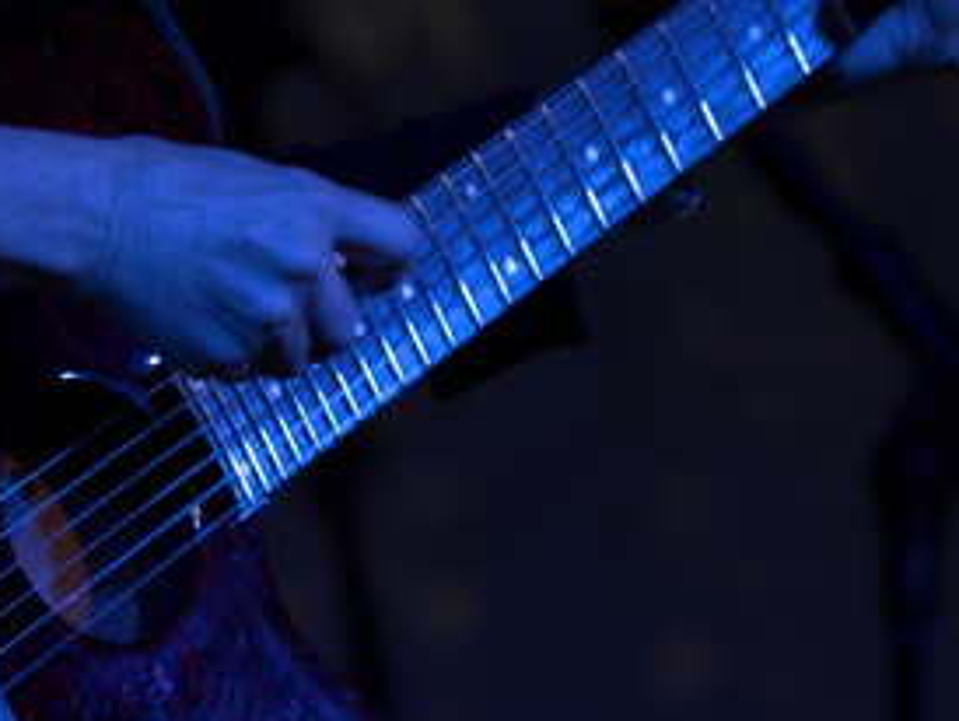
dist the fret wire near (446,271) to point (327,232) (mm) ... 146
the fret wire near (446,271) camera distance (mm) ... 980
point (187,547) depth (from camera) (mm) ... 947
